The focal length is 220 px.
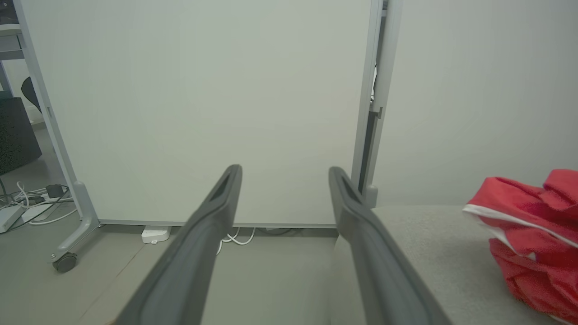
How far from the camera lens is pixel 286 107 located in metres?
0.651

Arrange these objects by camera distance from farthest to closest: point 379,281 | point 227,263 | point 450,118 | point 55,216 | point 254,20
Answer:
point 55,216, point 227,263, point 450,118, point 254,20, point 379,281

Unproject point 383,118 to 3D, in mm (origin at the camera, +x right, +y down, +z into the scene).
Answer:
(287, -125, 656)

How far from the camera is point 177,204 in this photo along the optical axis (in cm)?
79.1

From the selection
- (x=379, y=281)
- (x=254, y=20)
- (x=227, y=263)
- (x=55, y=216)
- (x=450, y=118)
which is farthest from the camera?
(x=55, y=216)

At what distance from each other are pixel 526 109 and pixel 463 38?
1.032ft

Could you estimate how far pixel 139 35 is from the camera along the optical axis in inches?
23.05

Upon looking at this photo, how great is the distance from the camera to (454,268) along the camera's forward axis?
11.27 inches

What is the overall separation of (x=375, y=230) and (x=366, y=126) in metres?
0.646

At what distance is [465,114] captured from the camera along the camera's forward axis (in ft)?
2.104

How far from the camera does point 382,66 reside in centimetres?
60.2

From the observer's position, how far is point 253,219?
80.9 cm

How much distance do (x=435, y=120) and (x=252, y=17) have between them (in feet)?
1.962

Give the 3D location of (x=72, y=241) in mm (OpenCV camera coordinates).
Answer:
(-738, 277, 725)

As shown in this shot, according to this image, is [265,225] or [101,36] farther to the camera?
[265,225]

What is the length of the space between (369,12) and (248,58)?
0.335 meters

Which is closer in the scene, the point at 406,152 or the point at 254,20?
the point at 254,20

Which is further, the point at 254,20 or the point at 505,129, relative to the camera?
the point at 505,129

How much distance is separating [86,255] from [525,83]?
1534mm

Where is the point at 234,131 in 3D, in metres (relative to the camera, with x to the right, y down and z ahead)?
(-0.164, -0.090, 0.682)

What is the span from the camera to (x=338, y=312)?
0.378 meters

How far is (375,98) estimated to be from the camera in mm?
639

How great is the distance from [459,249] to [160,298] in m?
0.398
